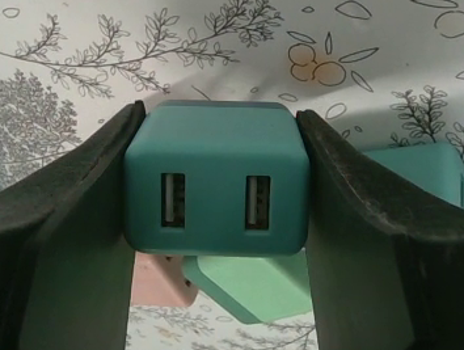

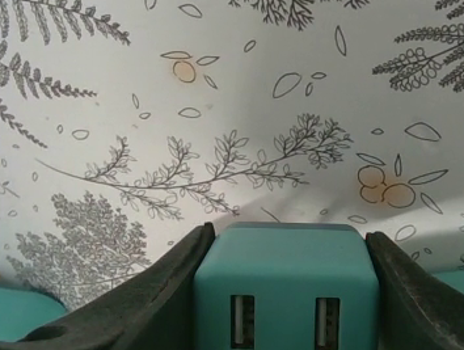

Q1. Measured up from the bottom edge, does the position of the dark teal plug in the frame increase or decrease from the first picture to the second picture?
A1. decrease

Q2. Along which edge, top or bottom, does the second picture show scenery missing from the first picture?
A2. top

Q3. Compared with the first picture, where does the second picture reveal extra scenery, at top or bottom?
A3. top

